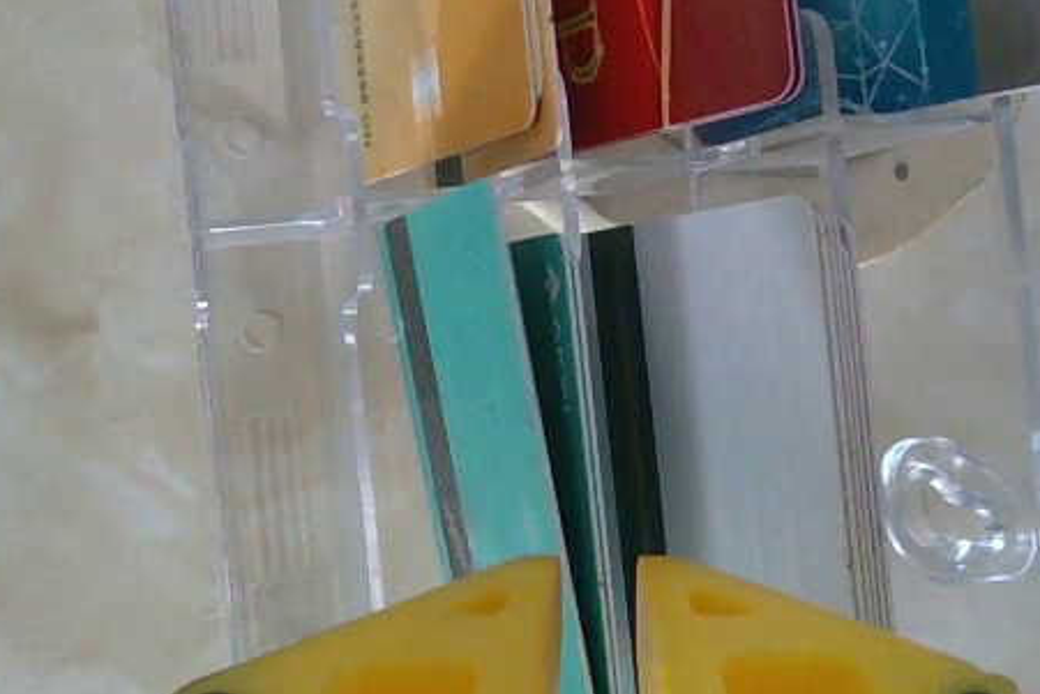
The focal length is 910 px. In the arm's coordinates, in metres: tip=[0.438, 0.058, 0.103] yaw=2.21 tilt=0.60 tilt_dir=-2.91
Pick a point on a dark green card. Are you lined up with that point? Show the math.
Dark green card: at (566, 388)
Spot straight below the gripper: (569, 569)
Gap right in the picture ≈ 0.000 m
Gap up in the picture ≈ 0.021 m
Picture right, in the arm's axes = (cos(yaw), sin(yaw)) = (cos(2.21), sin(2.21)) = (-0.597, 0.803)
Picture up, in the arm's axes = (-sin(yaw), cos(yaw)) = (-0.803, -0.597)
Move = gap right × picture right + gap up × picture up = 0.000 × (-0.597, 0.803) + 0.021 × (-0.803, -0.597) = (-0.017, -0.013) m
Goal = tip + move = (0.438, 0.058) + (-0.017, -0.013) = (0.421, 0.045) m
Length of the move = √((-0.017)² + (-0.013)²) = 0.021 m
Lined up (within 0.02 m)? 0.021 ≥ 0.02, so no
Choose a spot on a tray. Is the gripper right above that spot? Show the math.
Tray: at (243, 273)
Spot straight below the gripper: (569, 569)
Gap right in the picture ≈ -0.045 m
Gap up in the picture ≈ 0.041 m
Picture right, in the arm's axes = (cos(yaw), sin(yaw)) = (cos(2.21), sin(2.21)) = (-0.597, 0.803)
Picture up, in the arm's axes = (-sin(yaw), cos(yaw)) = (-0.803, -0.597)
Move = gap right × picture right + gap up × picture up = -0.045 × (-0.597, 0.803) + 0.041 × (-0.803, -0.597) = (-0.006, -0.061) m
Goal = tip + move = (0.438, 0.058) + (-0.006, -0.061) = (0.432, -0.003) m
Length of the move = √((-0.006)² + (-0.061)²) = 0.061 m
Lined up (within 0.02 m)? 0.061 ≥ 0.02, so no
